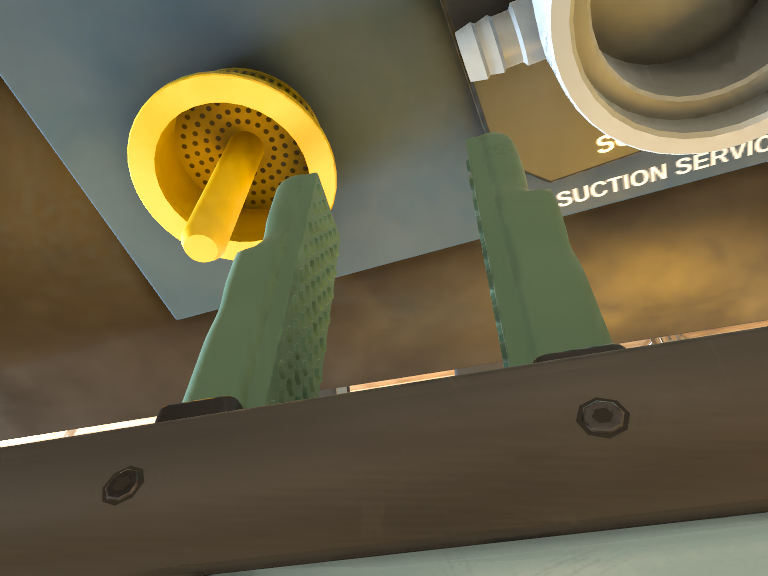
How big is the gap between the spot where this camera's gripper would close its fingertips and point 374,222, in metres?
0.10

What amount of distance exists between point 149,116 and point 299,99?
0.164 ft

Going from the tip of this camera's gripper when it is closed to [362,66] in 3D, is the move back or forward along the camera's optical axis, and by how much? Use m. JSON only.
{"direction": "forward", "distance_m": 0.062}

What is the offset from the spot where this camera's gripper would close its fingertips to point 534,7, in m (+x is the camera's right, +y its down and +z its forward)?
(0.037, -0.052, 0.017)

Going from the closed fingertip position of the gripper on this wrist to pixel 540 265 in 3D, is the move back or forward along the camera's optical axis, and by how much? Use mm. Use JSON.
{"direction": "back", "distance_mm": 53}

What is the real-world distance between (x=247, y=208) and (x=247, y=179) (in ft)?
0.13

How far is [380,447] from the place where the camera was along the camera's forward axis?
6.2 cm

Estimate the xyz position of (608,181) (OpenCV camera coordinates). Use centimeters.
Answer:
(8.7, -4.1, 23.8)

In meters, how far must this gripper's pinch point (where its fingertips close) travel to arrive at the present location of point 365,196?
0.10

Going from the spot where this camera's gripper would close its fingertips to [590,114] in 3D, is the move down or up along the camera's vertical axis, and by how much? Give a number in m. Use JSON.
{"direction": "up", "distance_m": 0.022}

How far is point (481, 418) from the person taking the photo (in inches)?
2.44

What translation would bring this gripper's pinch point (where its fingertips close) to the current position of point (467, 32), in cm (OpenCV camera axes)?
(2.0, -4.9, 2.5)

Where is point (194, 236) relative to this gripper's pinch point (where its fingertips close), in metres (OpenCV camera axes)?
(-0.057, 0.009, 0.023)

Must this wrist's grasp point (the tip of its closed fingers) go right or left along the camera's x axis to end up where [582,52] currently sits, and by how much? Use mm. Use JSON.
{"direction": "right", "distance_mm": 49}

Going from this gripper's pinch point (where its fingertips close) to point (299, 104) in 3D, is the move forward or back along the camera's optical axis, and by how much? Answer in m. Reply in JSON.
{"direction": "forward", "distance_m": 0.045}

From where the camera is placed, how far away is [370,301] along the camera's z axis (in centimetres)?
28.7

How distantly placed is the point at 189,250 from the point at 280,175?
0.07 m

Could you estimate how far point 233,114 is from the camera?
22.1 cm

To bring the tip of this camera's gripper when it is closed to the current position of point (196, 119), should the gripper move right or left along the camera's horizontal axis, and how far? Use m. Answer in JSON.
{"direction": "left", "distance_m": 0.071}

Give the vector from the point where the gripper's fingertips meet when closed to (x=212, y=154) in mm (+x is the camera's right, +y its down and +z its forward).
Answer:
(-68, -26, 80)
